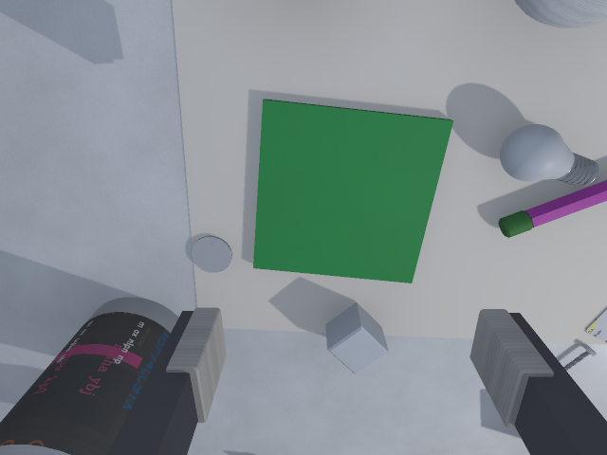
[request] What's the camera's distance to the bulb located at (544,157) in m? Round it. Reply in plain English.
[reply] In this image, the depth of the bulb located at (544,157) is roughly 0.16 metres.
[request] Report the depth value at the cube located at (356,338). Answer in m. Round it. Reply in plain English.
[reply] From the lens, the cube located at (356,338) is about 0.21 metres away.
[request] Which is more close to camera, the surface at (29,159) or the bolt located at (580,357)? Reply in plain English.
[reply] Looking at the surface at (29,159) and the bolt located at (580,357), what sits nearer the lens is the surface at (29,159).
[request] Check whether the distance from the camera to the coin located at (211,254) is below 0.49 metres. True or false?
[reply] true
[request] How far back from the lens is the tile located at (345,190) in m? Round it. Reply in plain English.
[reply] The distance from the camera to the tile located at (345,190) is 0.19 metres.
